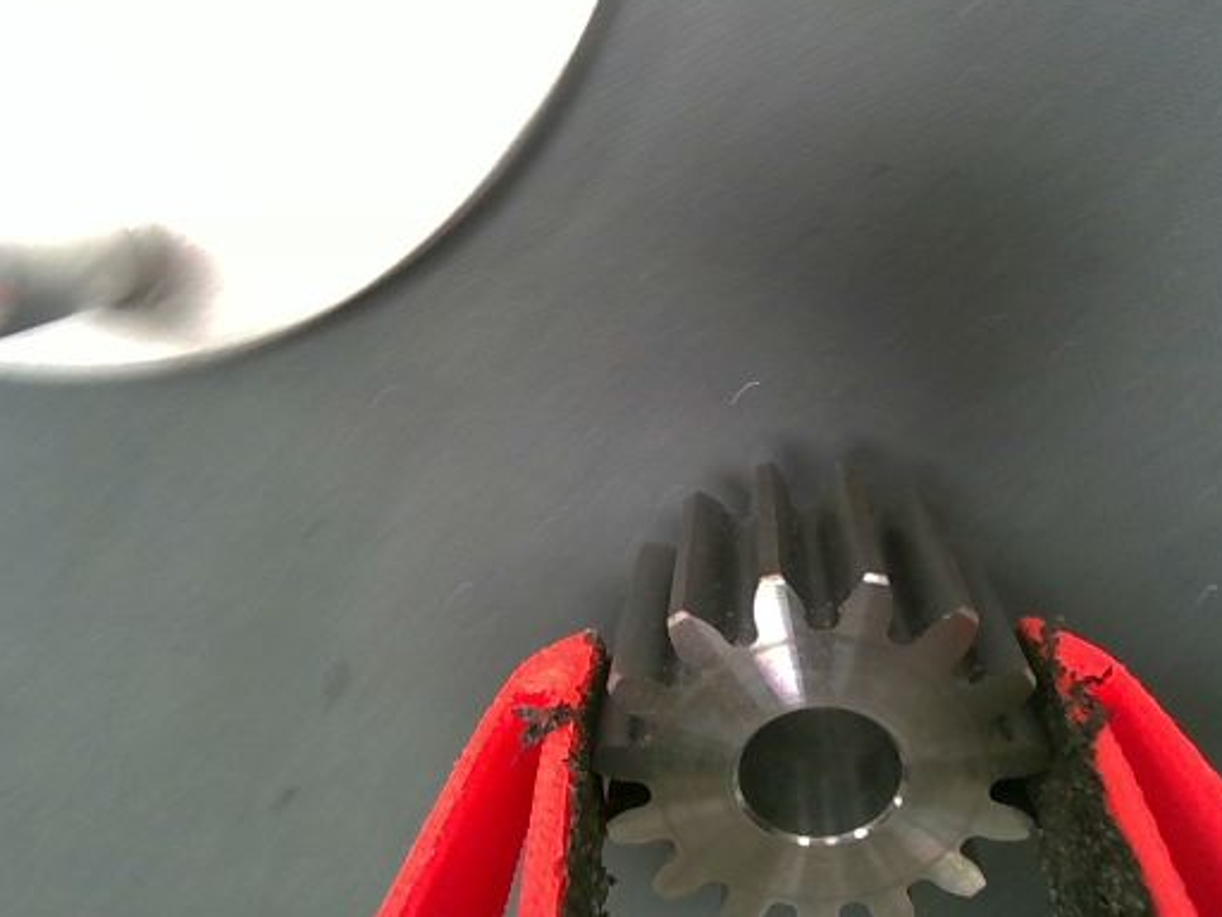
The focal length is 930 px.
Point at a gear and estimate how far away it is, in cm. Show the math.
Location: (819, 715)
Edge pixels: (611, 669), (1041, 743)
Span in pixels = sqrt((1041 - 611)**2 + (743 - 669)**2) = 436 px
True span ~ 3.9 cm
Depth = focal length * true span / span in pixels = 930 * 3.9 / 436 = 8.3 cm
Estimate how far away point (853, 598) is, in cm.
7.9
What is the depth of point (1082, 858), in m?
0.077
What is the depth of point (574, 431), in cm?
11.4
